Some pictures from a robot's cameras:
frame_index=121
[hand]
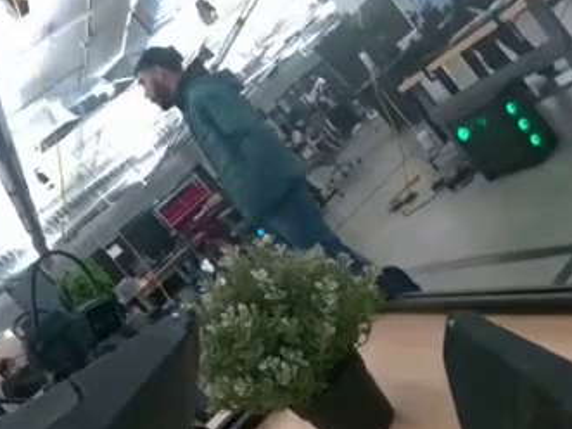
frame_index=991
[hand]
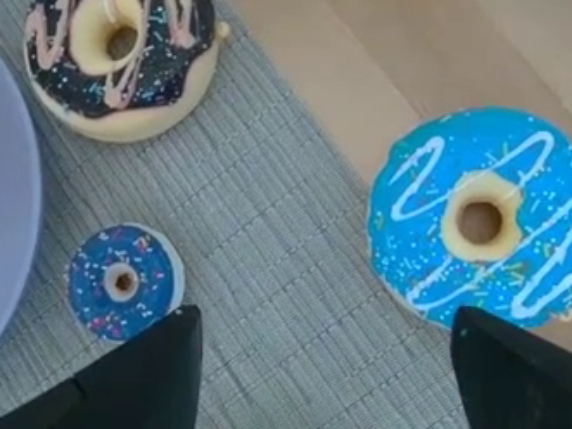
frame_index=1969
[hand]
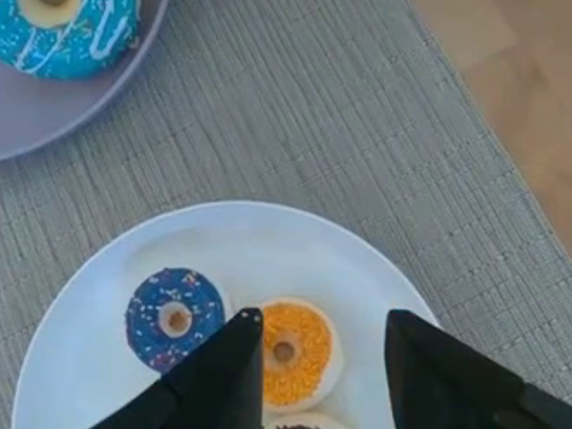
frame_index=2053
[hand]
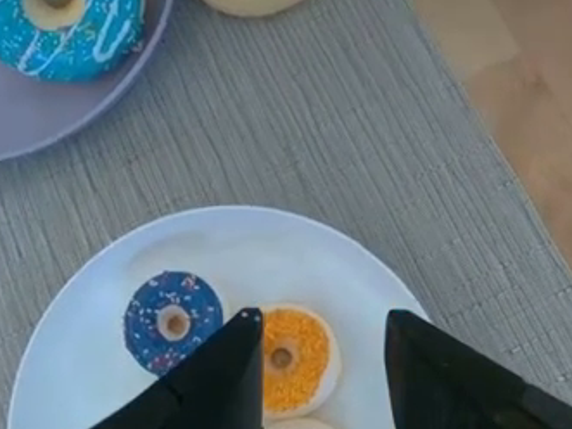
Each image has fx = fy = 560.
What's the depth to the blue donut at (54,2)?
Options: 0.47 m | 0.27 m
0.27 m
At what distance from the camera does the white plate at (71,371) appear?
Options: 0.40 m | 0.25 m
0.25 m
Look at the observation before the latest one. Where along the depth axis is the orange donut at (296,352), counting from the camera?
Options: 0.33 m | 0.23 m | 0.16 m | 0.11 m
0.23 m
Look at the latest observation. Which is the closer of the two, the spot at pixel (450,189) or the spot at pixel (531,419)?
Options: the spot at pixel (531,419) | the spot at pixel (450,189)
the spot at pixel (531,419)
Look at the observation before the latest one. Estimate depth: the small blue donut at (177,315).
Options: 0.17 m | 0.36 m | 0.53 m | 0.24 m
0.24 m
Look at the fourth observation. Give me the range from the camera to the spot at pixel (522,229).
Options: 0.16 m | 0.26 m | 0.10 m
0.26 m
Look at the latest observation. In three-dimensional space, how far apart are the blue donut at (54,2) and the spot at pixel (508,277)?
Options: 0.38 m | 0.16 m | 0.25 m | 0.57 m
0.25 m
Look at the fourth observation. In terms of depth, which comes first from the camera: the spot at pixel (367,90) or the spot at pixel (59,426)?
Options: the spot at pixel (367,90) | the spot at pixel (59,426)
the spot at pixel (59,426)
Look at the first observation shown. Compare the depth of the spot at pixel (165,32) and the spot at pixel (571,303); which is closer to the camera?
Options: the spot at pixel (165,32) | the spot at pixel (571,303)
the spot at pixel (571,303)
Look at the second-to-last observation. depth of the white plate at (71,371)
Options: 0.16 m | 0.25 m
0.25 m
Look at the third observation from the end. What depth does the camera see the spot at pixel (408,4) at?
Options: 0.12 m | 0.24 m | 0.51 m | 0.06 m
0.24 m
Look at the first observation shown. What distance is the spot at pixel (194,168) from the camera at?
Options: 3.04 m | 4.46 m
4.46 m
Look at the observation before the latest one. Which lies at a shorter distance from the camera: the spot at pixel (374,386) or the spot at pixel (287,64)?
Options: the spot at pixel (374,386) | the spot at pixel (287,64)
the spot at pixel (374,386)
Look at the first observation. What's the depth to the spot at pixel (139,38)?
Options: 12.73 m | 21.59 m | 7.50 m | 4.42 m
4.42 m
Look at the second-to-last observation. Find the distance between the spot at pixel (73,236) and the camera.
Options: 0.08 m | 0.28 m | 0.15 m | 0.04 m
0.28 m
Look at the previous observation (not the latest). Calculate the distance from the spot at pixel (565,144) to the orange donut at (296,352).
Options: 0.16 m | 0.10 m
0.16 m
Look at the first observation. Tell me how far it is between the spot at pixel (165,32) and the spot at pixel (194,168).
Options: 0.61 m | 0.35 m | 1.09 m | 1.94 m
1.09 m
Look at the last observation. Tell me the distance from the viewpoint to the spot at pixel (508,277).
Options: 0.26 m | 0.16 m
0.26 m
